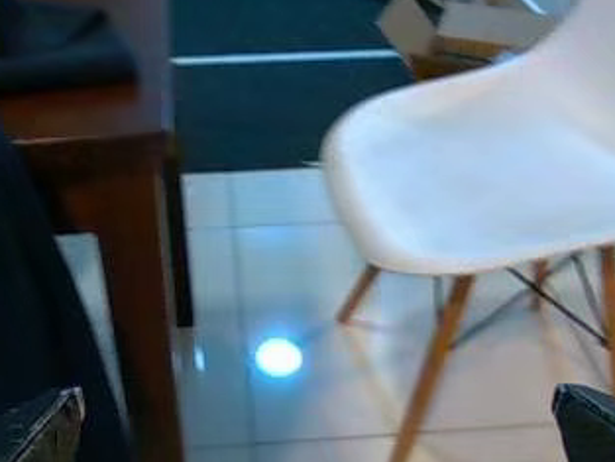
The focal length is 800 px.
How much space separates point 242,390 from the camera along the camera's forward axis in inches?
48.45

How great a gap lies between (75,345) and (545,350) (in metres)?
1.042

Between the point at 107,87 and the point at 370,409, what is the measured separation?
86.2 cm

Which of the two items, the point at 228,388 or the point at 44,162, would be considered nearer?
the point at 44,162

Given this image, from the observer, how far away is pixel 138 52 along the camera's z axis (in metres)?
0.509

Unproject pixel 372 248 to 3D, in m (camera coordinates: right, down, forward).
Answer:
(0.069, 0.021, 0.887)

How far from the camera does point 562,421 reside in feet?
0.375

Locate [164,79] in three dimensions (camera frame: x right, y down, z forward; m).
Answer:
(-0.085, -0.087, 0.476)

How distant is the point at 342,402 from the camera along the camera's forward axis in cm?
123.0

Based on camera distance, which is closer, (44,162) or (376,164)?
(44,162)

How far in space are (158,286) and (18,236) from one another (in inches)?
4.00

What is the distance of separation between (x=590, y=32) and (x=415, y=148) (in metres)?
0.284

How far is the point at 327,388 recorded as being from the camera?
1250mm

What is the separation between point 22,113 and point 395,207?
21.93 inches

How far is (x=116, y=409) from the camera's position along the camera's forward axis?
0.500 m

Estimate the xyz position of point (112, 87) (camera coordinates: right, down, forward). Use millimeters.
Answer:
(-112, -81, 462)

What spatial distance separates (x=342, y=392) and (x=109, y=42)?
862mm

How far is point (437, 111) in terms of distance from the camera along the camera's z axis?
3.616ft

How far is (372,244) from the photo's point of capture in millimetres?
892

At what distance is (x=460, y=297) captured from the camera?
2.826 feet
